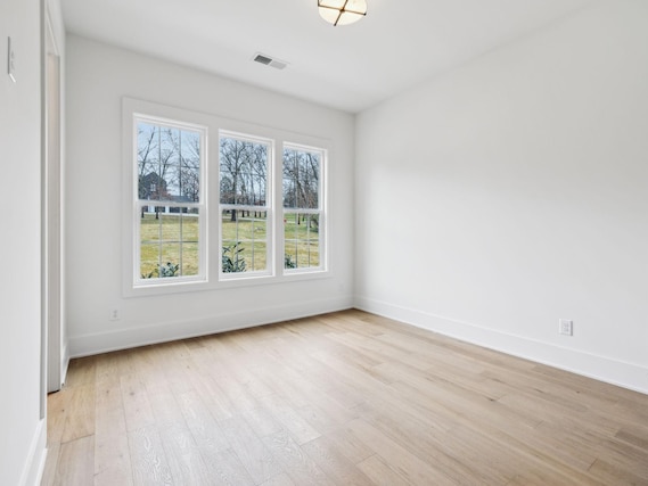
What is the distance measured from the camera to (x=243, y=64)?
355 cm

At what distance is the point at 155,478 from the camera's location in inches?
62.2

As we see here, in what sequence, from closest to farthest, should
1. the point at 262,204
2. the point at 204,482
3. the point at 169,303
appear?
the point at 204,482 → the point at 169,303 → the point at 262,204

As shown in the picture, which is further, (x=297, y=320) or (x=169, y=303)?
(x=297, y=320)

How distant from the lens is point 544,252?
297 cm

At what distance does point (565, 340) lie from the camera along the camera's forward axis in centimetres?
284

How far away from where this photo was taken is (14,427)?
1.26m

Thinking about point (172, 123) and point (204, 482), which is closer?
point (204, 482)

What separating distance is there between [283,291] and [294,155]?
1856 mm

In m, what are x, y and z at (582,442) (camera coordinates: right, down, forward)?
(1.45, 1.11, 1.86)

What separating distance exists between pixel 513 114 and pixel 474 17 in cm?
94

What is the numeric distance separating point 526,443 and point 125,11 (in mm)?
4170

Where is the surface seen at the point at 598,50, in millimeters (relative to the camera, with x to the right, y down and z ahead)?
(2170, -1523, 2625)

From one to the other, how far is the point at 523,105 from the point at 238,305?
3.61m

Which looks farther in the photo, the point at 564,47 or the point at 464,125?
the point at 464,125

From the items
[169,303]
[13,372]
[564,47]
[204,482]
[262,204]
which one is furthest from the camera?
[262,204]

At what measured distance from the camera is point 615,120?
8.37 feet

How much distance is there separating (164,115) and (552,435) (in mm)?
4123

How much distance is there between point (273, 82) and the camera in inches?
156

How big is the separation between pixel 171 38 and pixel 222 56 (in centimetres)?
49

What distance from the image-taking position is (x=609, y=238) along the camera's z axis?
8.49 feet

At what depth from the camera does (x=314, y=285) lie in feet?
15.2

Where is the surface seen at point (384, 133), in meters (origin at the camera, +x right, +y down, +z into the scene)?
(0.83, -1.50, 4.57)
